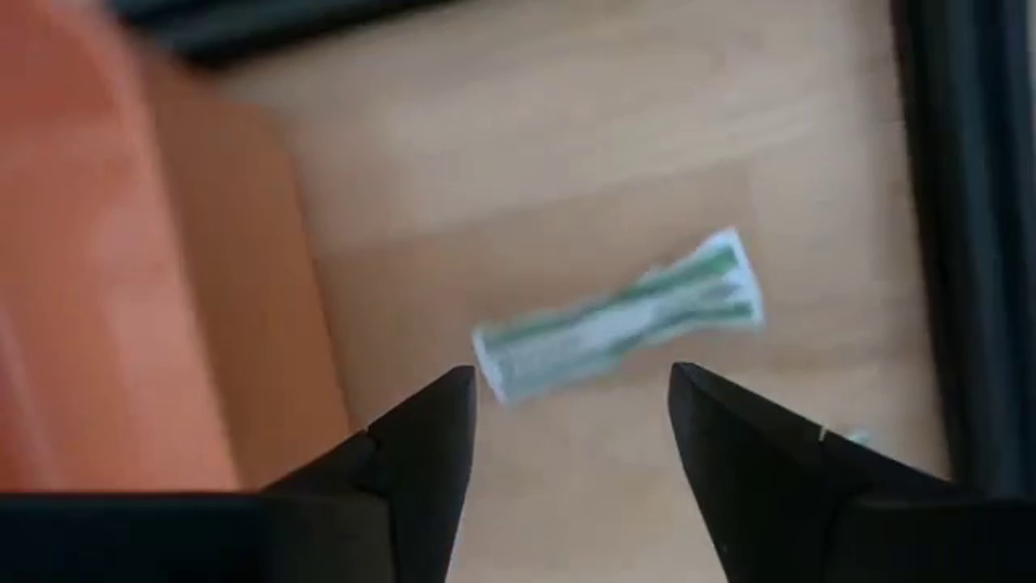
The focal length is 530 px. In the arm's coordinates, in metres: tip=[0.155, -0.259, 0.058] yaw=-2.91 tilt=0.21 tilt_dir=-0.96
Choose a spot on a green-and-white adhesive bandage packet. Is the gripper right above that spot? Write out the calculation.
Green-and-white adhesive bandage packet: pixel (556, 347)
Where the gripper would land: (568, 320)
Error right in the image ≈ -0.004 m
Error up in the image ≈ -0.009 m
Image right, in the arm's axes = (cos(yaw), sin(yaw)) = (cos(-2.91), sin(-2.91)) = (-0.973, -0.230)
Image up, in the arm's axes = (-sin(yaw), cos(yaw)) = (0.230, -0.973)
Move = error right * image right + error up * image up = -0.004 * (-0.973, -0.230) + (-0.009) * (0.230, -0.973) = (0.002, 0.010) m
Goal = tip + move = (0.155, -0.259) + (0.002, 0.010) = (0.157, -0.249) m
Distance to move = sqrt(0.002^2 + 0.010^2) = 0.010 m
Lined up (within 0.02 m)? 0.010 < 0.02, so yes
